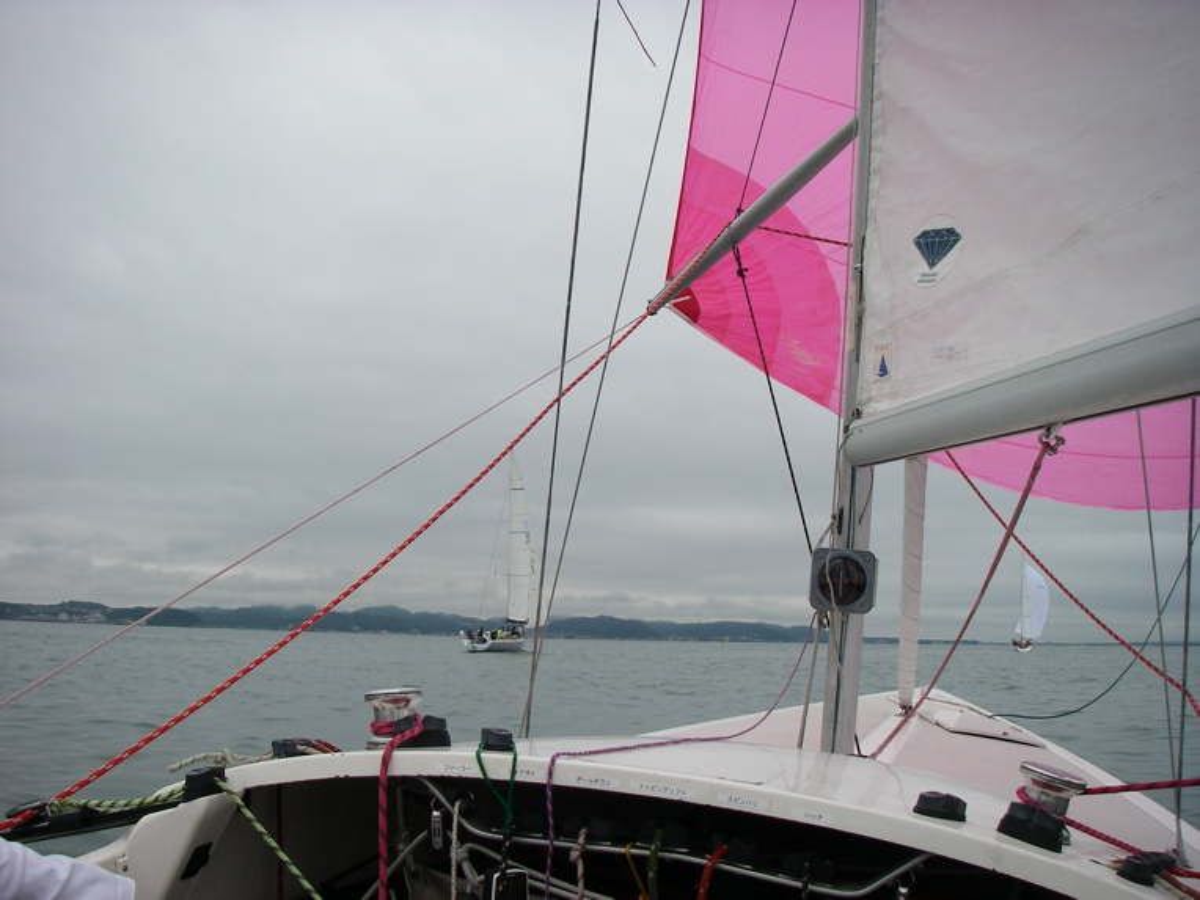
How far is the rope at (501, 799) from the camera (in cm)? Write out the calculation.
Edge pixels: (512, 744), (507, 834)
Actual size: about 14.5 cm
Size in the image = sqrt((512 - 507)^2 + (834 - 744)^2) = 90 px
Focal length: about 1320 px
Depth = focal length * actual size / size in the image = 1320 * 14.5 / 90 = 212.7 cm
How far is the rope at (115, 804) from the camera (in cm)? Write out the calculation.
Edge pixels: (50, 811), (182, 794)
Actual size: about 21.0 cm
Size in the image = sqrt((182 - 50)^2 + (811 - 794)^2) = 133 px
Depth = focal length * actual size / size in the image = 1320 * 21.0 / 133 = 208.4 cm
